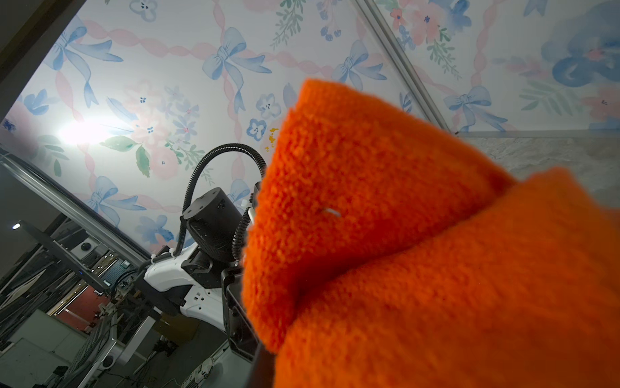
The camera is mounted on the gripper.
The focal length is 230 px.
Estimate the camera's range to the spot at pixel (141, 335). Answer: around 65.0 centimeters
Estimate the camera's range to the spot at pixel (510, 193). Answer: around 5.9 centimeters
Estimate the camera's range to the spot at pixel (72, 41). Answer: around 54.7 centimeters
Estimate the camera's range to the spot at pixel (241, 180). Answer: around 72.7 centimeters
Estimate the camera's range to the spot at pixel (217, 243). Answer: around 28.0 centimeters
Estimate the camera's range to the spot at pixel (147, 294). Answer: around 44.1 centimeters
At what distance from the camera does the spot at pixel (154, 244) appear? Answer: around 71.7 centimeters
